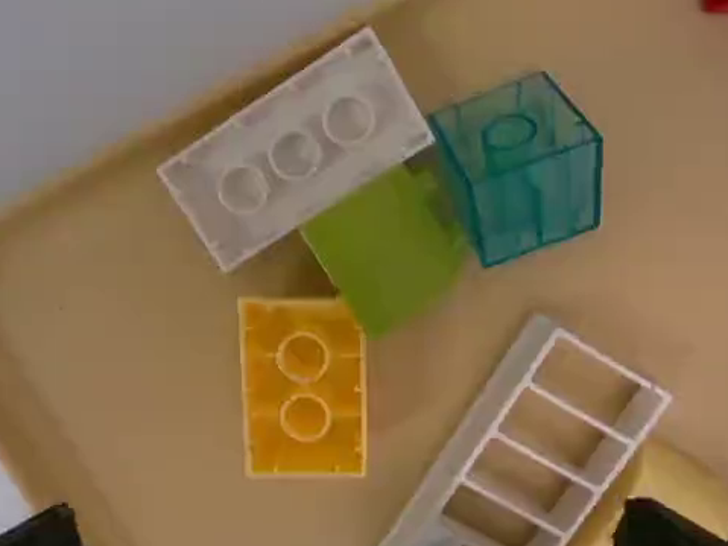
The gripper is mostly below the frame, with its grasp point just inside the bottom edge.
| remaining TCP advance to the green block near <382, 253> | 6.5 centimeters |
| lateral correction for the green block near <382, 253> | right: 0.8 centimeters |
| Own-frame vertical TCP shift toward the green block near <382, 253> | up |
